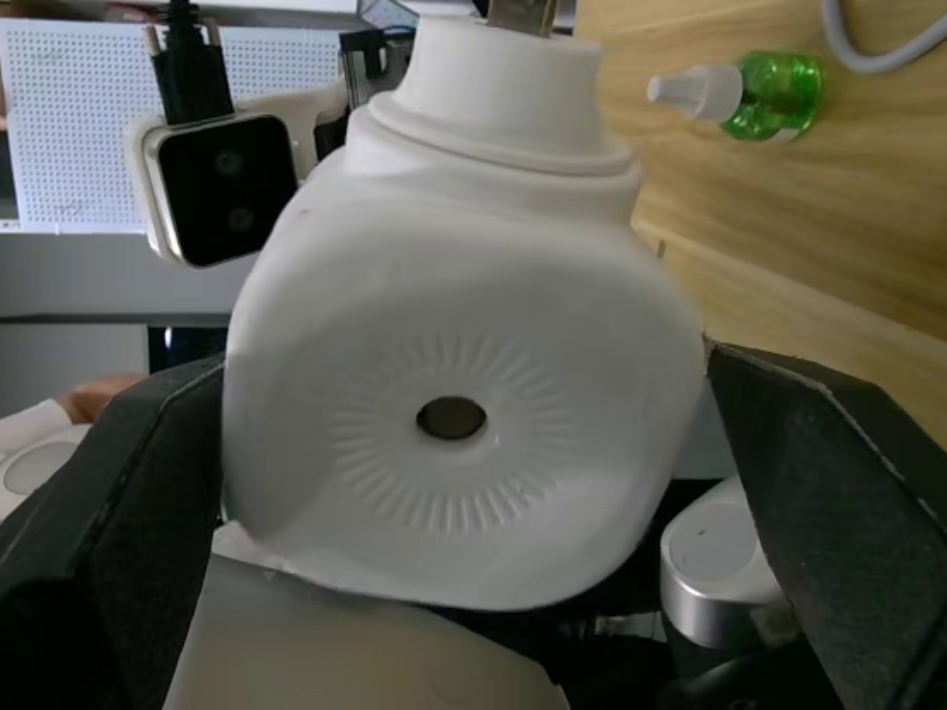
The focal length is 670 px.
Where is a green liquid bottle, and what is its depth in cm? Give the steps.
Pixel: (763, 96)
Edges: (649, 90), (819, 98)
Apparent size = sqrt((819 - 649)^2 + (98 - 90)^2) = 170 px
True size ≈ 8.5 cm
Distance = focal length * true size / apparent size = 670 * 8.5 / 170 = 33.5 cm
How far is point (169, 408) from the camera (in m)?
0.076
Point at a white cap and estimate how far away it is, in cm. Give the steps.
Pixel: (705, 91)
Edges: (647, 93), (741, 93)
Apparent size = 741 - 647 = 94 px
True size ≈ 4.6 cm
Distance = focal length * true size / apparent size = 670 * 4.6 / 94 = 32.8 cm
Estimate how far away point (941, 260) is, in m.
0.267
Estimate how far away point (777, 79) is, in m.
0.327
